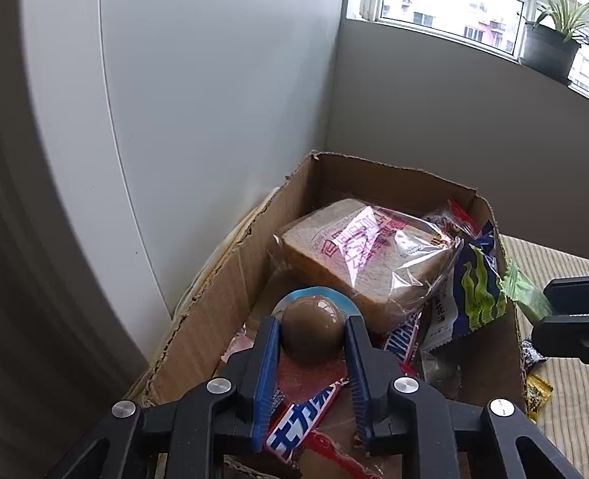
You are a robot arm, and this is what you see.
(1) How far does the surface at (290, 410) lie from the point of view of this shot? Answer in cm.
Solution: 14.2 cm
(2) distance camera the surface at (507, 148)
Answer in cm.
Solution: 60.2 cm
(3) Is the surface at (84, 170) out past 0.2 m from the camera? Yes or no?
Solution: no
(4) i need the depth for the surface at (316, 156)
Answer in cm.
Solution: 28.4 cm
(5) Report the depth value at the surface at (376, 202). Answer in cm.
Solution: 29.6 cm
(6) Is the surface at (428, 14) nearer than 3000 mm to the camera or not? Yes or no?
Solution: yes
